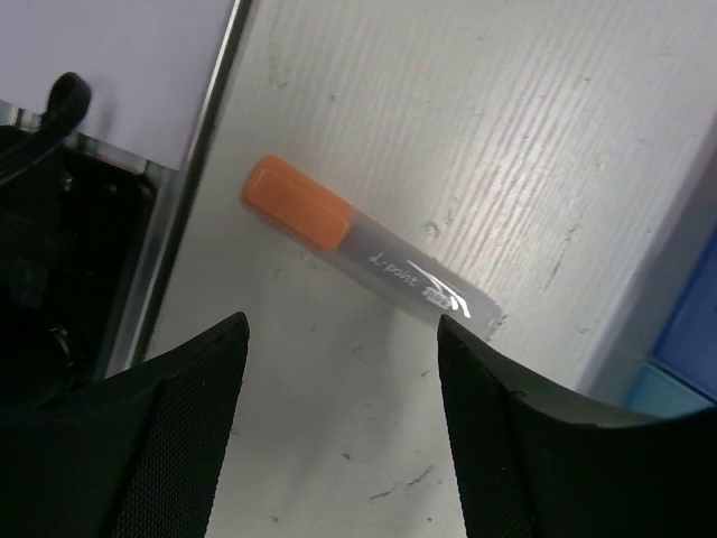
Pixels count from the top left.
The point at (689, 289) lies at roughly 18.2 cm from the camera.
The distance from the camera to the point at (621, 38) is 16.8 cm.
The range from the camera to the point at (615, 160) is 17.6 cm.
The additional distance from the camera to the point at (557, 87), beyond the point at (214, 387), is 5.6 cm.
